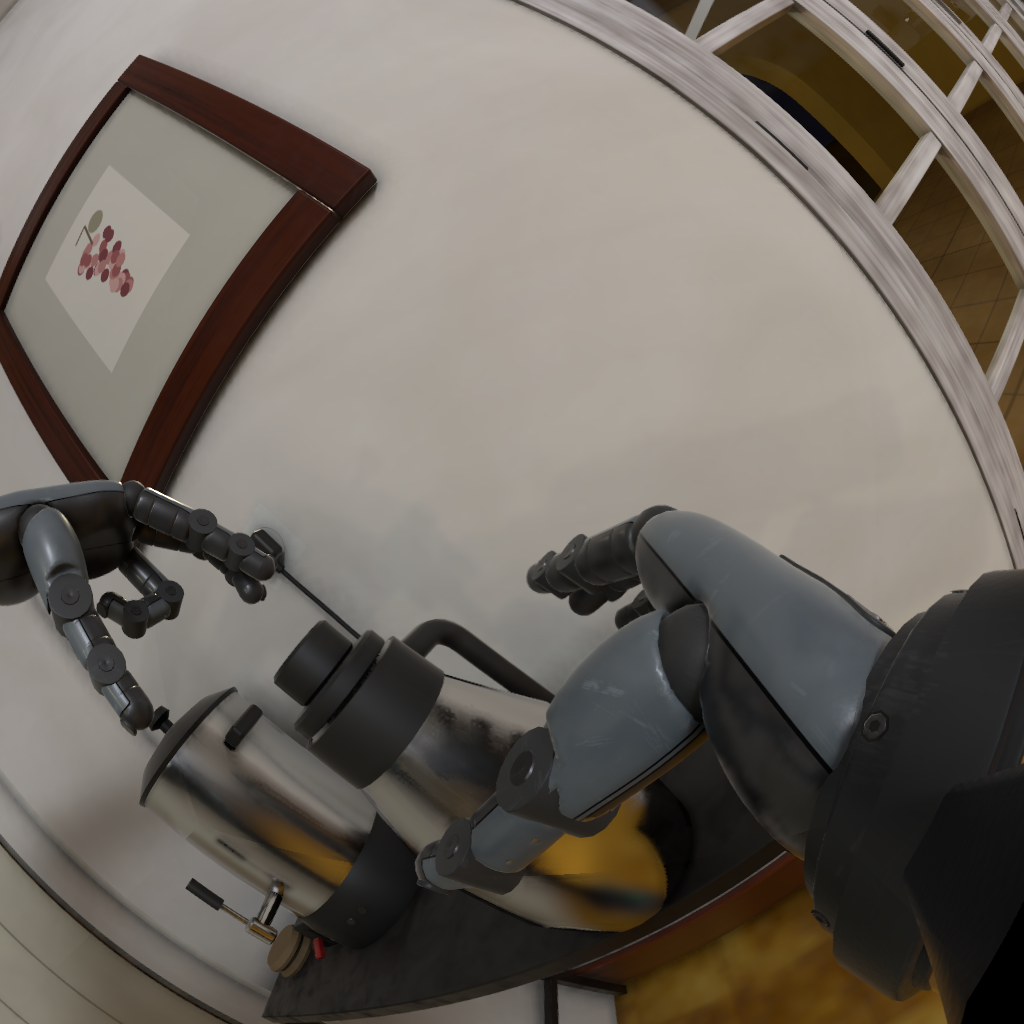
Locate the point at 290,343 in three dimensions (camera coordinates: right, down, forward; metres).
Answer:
(-0.247, -0.188, 0.452)

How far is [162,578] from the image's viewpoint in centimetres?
21.1

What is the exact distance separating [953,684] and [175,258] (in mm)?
697

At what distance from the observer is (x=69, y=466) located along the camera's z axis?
1.501 feet

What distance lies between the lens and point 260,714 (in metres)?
0.407

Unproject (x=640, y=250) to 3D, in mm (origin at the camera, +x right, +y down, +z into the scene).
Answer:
(136, -276, 423)

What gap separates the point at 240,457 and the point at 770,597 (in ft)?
1.816

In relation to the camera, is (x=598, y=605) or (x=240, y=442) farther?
(x=240, y=442)

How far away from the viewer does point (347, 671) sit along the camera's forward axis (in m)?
0.190

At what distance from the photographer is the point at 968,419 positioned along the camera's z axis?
1.404 ft

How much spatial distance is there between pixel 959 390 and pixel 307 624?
942mm

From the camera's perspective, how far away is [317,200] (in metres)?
0.394

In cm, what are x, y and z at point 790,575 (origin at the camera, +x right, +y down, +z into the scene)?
(5.1, 1.2, 7.4)

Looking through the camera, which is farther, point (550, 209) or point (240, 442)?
point (240, 442)

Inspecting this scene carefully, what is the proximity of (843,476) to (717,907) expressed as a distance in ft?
2.727

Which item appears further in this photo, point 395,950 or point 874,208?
point 874,208

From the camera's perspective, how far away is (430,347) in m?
0.451

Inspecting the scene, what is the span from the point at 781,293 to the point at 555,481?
0.343 metres

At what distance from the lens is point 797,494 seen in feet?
1.538

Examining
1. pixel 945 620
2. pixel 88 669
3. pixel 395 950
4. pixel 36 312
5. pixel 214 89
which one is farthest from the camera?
pixel 36 312

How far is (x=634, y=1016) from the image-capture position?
0.585m

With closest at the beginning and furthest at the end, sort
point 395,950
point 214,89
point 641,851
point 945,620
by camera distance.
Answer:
point 945,620 → point 641,851 → point 395,950 → point 214,89

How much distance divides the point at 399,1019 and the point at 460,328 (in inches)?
41.57
